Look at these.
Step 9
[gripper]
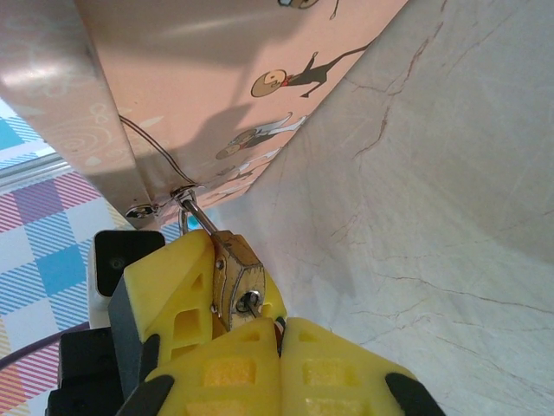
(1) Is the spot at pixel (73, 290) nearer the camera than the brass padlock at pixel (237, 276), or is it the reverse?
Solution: The brass padlock at pixel (237, 276).
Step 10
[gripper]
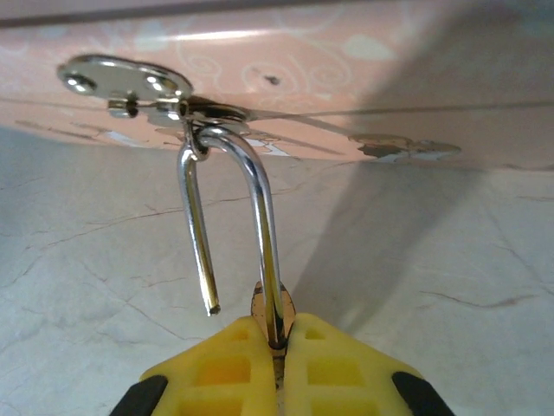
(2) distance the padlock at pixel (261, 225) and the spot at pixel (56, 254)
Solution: 128mm.
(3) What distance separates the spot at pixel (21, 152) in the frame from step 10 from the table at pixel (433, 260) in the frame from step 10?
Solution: 192mm.
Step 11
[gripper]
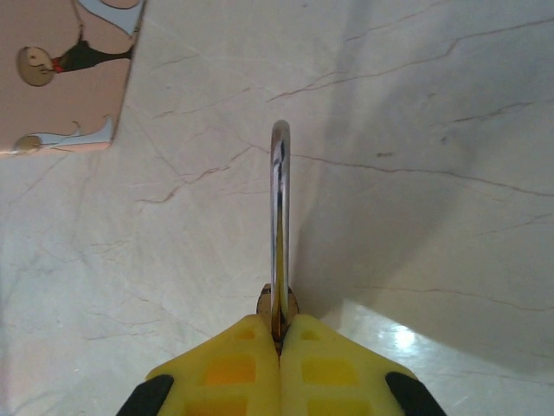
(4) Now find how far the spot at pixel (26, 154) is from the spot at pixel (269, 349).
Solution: 111mm.
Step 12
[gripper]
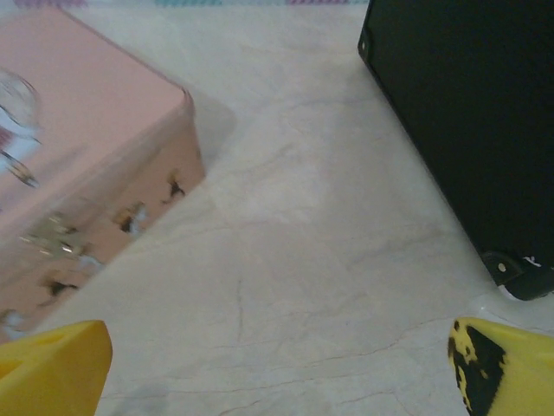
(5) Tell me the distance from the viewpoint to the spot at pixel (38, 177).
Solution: 189mm.
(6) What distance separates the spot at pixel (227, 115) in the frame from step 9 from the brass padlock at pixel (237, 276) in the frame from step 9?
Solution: 49mm.
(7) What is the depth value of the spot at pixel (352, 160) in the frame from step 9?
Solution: 130mm.
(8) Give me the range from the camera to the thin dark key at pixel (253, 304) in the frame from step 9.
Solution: 115mm.
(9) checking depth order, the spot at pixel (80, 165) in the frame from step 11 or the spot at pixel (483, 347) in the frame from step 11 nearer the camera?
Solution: The spot at pixel (483, 347) in the frame from step 11.
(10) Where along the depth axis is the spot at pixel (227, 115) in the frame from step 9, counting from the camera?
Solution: 97mm.
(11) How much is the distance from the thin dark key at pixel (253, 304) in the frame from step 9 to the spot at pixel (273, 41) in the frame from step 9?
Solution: 81mm.
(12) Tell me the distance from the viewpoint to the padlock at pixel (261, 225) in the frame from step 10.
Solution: 76mm.
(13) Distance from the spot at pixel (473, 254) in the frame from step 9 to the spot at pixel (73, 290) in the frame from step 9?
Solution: 817mm.
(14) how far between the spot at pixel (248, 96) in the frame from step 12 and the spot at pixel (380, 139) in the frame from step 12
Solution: 141mm.
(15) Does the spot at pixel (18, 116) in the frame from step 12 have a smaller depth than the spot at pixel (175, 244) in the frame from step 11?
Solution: No.
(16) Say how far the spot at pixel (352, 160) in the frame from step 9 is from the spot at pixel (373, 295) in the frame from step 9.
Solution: 66mm.
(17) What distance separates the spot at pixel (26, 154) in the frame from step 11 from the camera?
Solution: 121mm.
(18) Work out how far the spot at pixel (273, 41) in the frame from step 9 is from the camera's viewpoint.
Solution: 72mm.
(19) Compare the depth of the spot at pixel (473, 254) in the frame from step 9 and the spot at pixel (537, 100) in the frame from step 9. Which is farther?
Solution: The spot at pixel (473, 254) in the frame from step 9.
